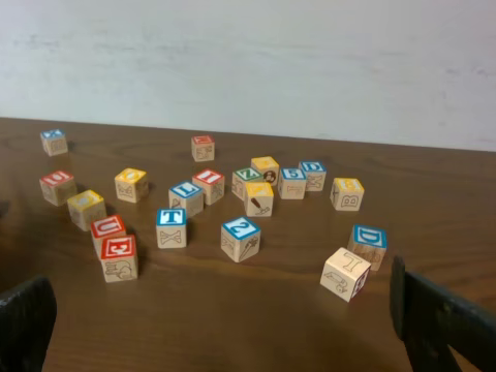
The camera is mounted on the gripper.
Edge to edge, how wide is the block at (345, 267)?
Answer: I'd put it at 3.9 centimetres.
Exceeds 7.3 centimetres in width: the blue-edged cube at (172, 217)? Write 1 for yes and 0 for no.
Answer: 0
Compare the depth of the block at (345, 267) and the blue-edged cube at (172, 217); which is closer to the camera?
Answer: The block, by the look of it.
